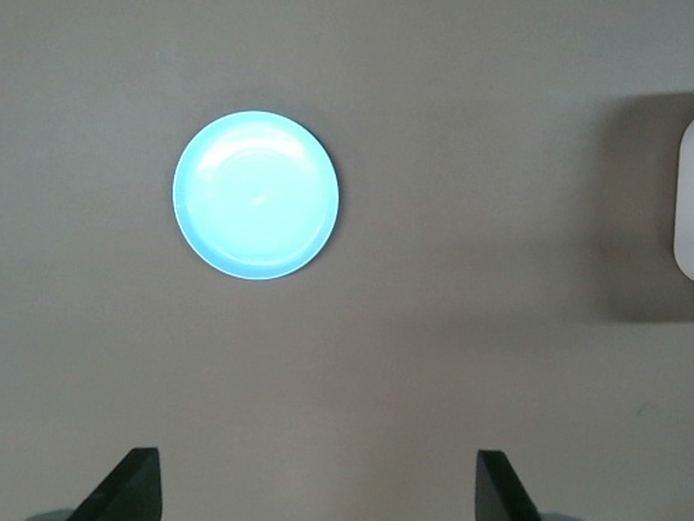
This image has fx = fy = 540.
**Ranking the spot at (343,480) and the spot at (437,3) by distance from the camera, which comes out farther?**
The spot at (343,480).

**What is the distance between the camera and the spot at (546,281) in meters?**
About 0.615 m.

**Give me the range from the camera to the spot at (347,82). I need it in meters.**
About 0.592 m.

